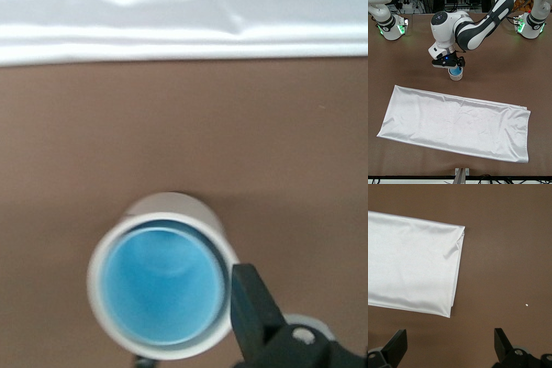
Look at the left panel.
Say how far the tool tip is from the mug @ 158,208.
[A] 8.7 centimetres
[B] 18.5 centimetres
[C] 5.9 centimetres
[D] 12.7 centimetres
D
